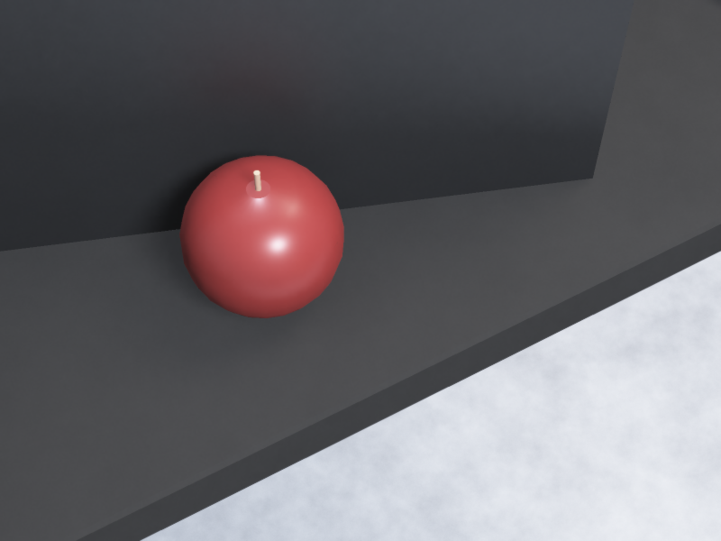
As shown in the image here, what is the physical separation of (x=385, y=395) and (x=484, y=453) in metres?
0.788

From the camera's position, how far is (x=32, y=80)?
514mm

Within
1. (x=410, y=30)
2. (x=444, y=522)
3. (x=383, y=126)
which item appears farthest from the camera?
(x=444, y=522)

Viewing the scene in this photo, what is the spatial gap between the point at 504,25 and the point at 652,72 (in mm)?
159

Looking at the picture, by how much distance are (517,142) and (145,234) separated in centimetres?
17.3

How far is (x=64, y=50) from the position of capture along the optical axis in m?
0.504

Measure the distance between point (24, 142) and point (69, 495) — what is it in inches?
5.68

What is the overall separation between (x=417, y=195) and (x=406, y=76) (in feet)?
0.262

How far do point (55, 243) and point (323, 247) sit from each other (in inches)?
5.35

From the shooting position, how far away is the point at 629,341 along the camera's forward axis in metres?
1.410

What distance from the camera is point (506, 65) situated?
0.551 metres

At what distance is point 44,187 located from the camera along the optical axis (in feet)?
1.856

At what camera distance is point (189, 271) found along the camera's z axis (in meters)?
0.551

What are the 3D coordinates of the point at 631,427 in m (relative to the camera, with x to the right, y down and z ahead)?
(0.276, 0.161, 1.349)

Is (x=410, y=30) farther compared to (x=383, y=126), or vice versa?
(x=383, y=126)

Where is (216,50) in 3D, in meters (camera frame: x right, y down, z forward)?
(-0.056, -0.086, 0.517)

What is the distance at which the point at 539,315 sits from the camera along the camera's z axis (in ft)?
1.908

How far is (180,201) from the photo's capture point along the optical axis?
1.927ft

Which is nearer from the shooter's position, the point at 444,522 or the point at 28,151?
the point at 28,151

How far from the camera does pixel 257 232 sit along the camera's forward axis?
1.730 feet

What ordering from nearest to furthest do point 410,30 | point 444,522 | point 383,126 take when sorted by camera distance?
point 410,30
point 383,126
point 444,522

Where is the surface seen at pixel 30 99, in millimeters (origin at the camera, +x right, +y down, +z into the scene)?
(-131, -68, 522)
